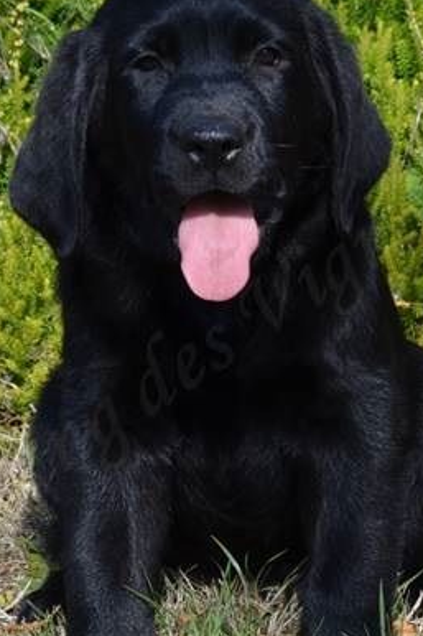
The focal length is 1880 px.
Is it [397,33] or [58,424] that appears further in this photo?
[397,33]

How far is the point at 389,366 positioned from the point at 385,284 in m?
0.24

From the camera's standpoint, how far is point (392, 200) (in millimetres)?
4732

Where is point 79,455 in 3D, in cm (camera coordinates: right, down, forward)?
(-23, 24, 327)

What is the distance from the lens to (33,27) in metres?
5.34

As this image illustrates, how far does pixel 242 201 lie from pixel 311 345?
0.28m

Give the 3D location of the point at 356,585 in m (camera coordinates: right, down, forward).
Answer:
(0.25, 0.46, 3.21)

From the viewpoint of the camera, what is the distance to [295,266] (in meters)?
3.28

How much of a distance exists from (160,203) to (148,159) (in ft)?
0.25

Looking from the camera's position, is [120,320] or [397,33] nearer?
[120,320]

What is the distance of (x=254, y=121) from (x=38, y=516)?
129 cm

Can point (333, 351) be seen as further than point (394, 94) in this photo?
No

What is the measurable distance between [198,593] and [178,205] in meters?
0.81

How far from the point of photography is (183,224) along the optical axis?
3139 mm

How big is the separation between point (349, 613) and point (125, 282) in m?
0.69

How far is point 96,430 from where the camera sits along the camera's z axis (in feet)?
10.7

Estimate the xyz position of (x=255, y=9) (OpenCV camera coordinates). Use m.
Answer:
(0.08, -0.52, 3.20)

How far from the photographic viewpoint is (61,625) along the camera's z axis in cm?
354

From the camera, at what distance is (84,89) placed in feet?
10.8

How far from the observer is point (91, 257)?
330cm

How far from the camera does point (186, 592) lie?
3.52m
